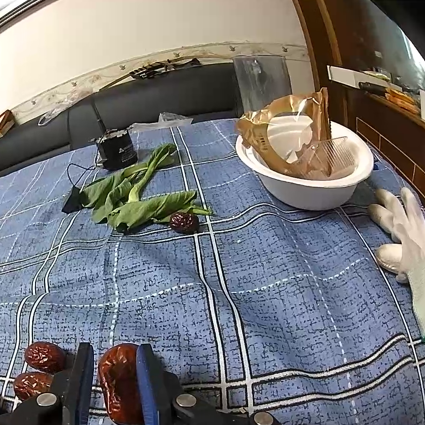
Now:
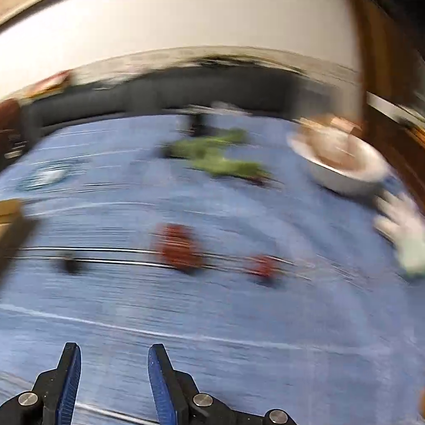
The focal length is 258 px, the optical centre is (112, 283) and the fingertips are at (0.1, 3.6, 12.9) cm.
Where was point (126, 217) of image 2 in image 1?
[3, 321]
